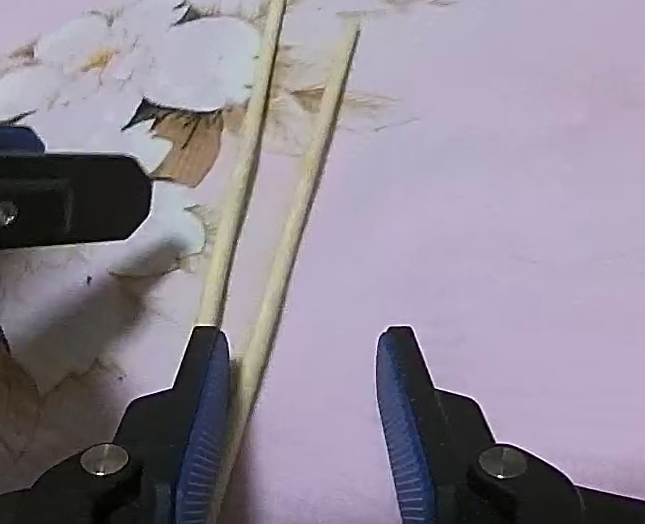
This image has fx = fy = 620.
**Where along the depth axis is the pink cloth near <601, 170>, counting from the camera?
(1) 453mm
(2) 270mm
(3) 96mm
(4) 161mm**
(4)

**Measure how far the pink cloth near <601, 170> and pixel <457, 153> are from each other.
(1) 42mm
(2) 65mm**
(1)

**Please tell me the depth of pixel <104, 257> as seen from the camera.
(1) 63mm
(2) 98mm
(3) 151mm**
(3)

**For this image, is pixel <116, 51> less than 300mm away from the camera?
(1) No
(2) Yes**
(2)

**Pixel <177, 294> or pixel <457, 153>, which one's closer?
(1) pixel <177, 294>
(2) pixel <457, 153>**
(1)

**the depth at pixel <128, 32>?
(1) 114mm
(2) 370mm
(3) 668mm
(4) 205mm**
(4)

**Could you estimate how far pixel <226, 186> is from the camera?
(1) 116mm
(2) 165mm
(3) 82mm
(4) 234mm**
(2)

**What's the camera depth reading for pixel <181, 338>?
(1) 138mm
(2) 47mm
(3) 81mm
(4) 236mm**
(1)

